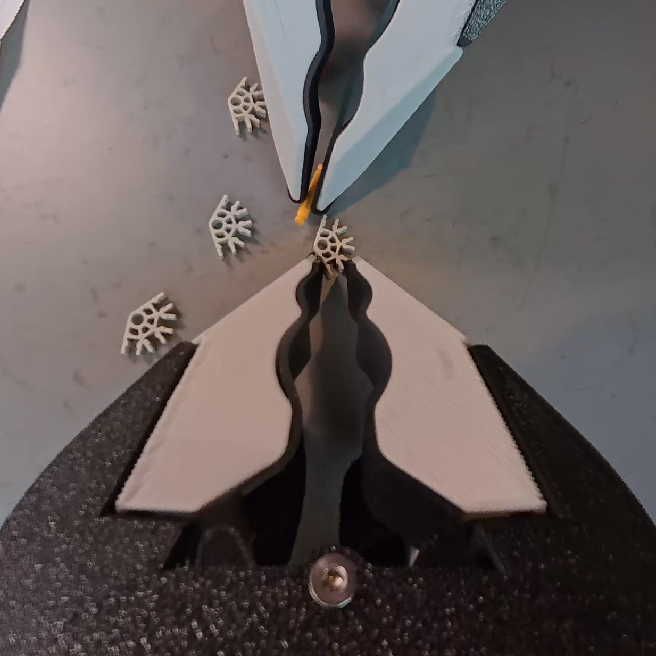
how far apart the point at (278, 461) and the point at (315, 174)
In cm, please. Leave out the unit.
11.7
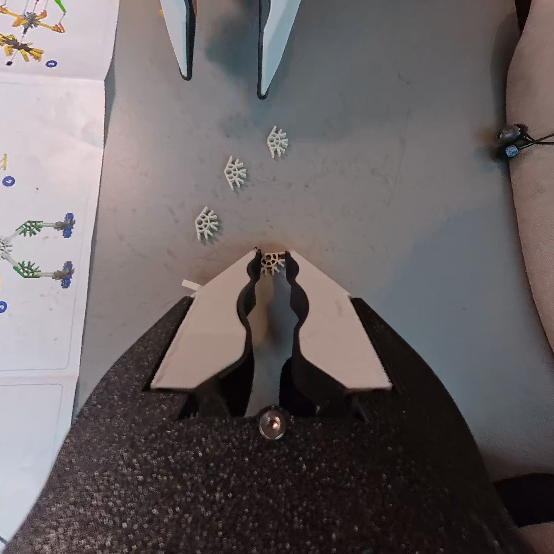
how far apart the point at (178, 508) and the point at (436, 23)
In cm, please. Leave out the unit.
33.1
